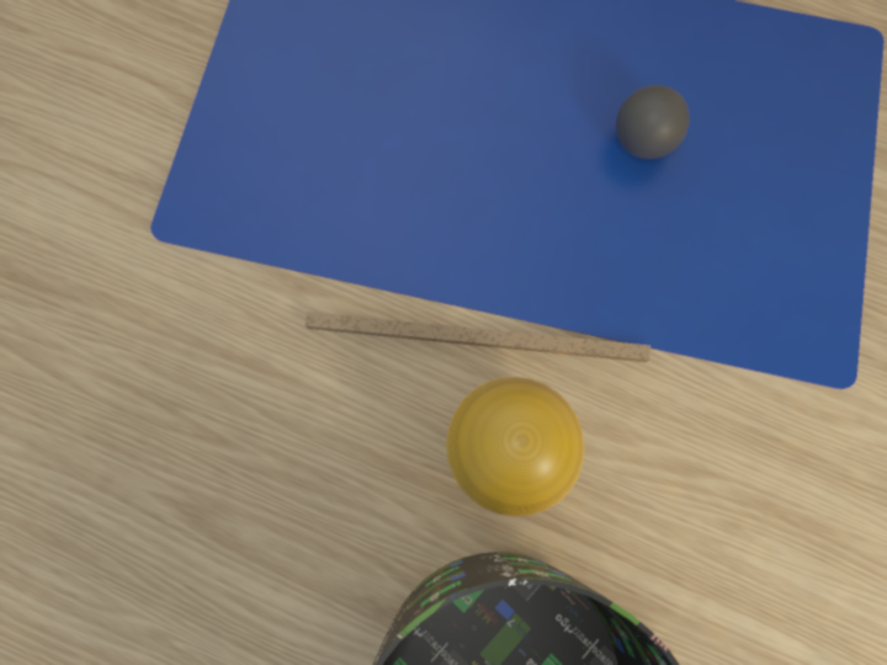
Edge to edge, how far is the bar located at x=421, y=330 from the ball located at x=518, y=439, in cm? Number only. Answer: 2.7
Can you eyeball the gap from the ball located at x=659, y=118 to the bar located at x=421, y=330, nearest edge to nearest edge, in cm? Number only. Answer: 10.7
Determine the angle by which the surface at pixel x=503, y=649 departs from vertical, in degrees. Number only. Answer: 90
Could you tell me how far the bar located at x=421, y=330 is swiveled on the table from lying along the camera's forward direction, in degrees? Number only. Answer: 85
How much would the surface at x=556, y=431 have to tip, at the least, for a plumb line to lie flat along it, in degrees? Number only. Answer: 61
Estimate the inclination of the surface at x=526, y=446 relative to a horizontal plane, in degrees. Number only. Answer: 7
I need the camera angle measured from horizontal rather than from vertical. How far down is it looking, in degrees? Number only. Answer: 77
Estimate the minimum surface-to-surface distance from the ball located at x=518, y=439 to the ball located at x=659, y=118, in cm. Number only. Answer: 14.7
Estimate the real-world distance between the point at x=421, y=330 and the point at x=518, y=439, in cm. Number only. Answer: 9.7
